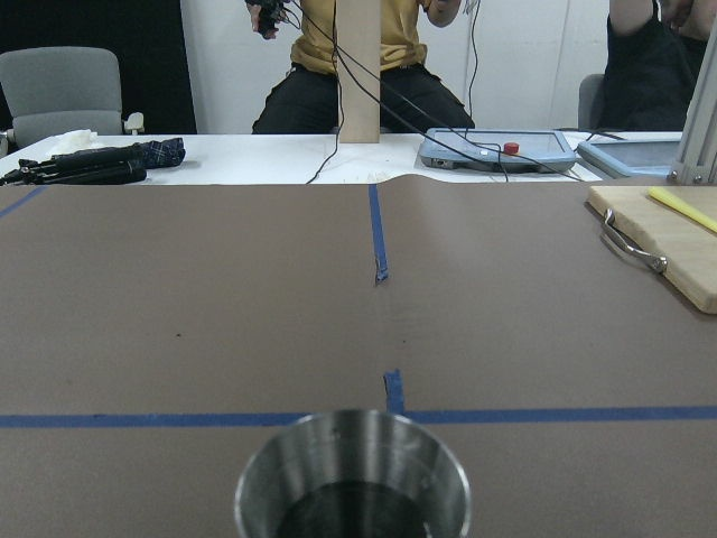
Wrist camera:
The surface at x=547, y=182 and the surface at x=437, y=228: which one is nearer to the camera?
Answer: surface at x=437, y=228
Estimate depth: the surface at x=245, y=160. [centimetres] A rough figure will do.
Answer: 102
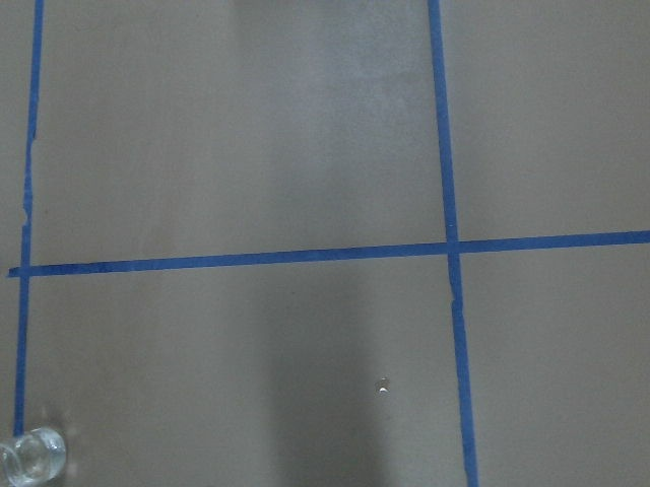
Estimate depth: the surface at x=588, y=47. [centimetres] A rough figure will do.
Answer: 40
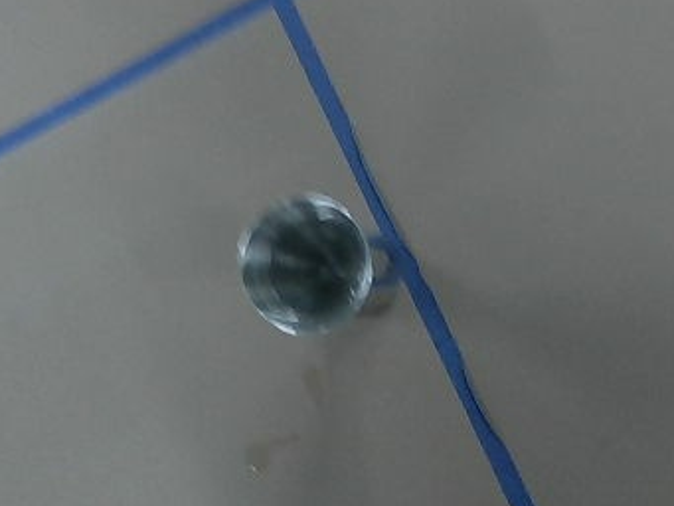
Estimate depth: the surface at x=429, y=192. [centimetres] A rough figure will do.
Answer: 43
